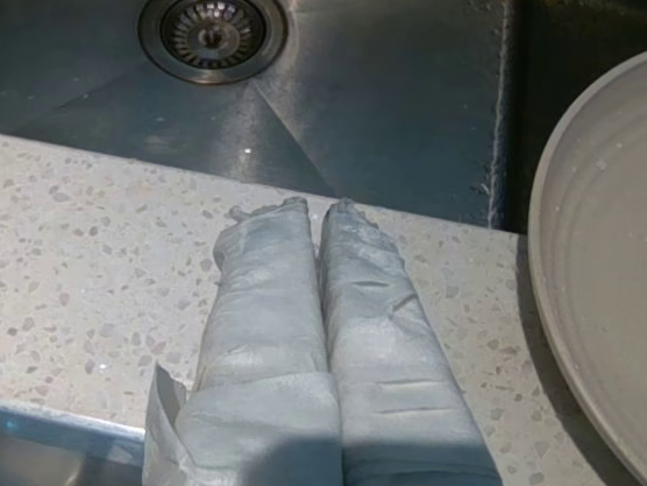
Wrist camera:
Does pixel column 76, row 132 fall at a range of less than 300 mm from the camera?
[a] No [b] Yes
[a] No
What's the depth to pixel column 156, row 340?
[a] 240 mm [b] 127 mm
[a] 240 mm
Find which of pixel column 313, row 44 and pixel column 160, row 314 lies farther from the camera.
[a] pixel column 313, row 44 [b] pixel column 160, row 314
[a] pixel column 313, row 44
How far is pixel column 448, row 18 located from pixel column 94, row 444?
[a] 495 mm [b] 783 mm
[a] 495 mm
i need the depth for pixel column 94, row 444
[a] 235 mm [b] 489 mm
[a] 235 mm
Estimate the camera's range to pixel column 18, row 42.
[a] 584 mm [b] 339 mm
[a] 584 mm
